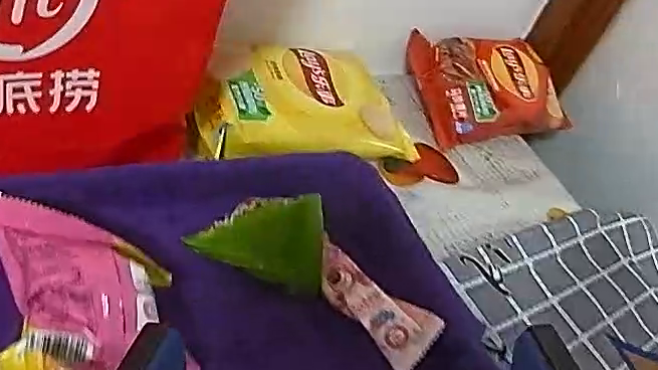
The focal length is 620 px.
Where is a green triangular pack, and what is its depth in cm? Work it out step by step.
Location: (277, 247)
Opposite edges: (188, 234), (326, 247)
Span in the image = √((326 − 188)² + (247 − 234)²) = 139 px
Physical span ≈ 8.7 cm
Depth = focal length × physical span ÷ span in the image = 620 × 8.7 ÷ 139 = 38.8 cm
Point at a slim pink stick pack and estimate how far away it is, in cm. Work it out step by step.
Location: (383, 308)
Opposite edges: (320, 271), (427, 352)
Span in the image = √((427 − 320)² + (352 − 271)²) = 134 px
Physical span ≈ 8.3 cm
Depth = focal length × physical span ÷ span in the image = 620 × 8.3 ÷ 134 = 38.4 cm
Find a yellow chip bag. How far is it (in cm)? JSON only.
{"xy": [307, 102], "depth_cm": 46.8}
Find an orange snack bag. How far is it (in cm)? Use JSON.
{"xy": [488, 86], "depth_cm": 59.8}
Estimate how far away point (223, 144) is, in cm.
41.7
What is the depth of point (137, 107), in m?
0.35
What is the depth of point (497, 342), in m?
0.41
